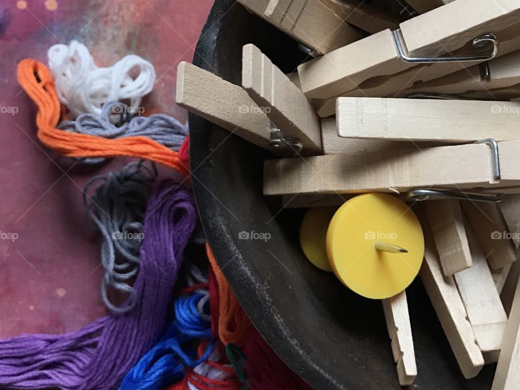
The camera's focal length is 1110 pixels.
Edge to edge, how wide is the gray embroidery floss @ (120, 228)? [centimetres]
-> 1.6 centimeters
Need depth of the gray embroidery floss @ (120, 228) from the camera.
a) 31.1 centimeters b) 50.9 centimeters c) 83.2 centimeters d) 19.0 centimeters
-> a) 31.1 centimeters
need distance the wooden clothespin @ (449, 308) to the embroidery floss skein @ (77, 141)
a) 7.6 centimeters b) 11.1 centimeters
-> b) 11.1 centimeters
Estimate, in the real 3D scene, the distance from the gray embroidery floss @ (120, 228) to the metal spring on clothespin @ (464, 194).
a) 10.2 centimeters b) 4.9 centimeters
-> a) 10.2 centimeters
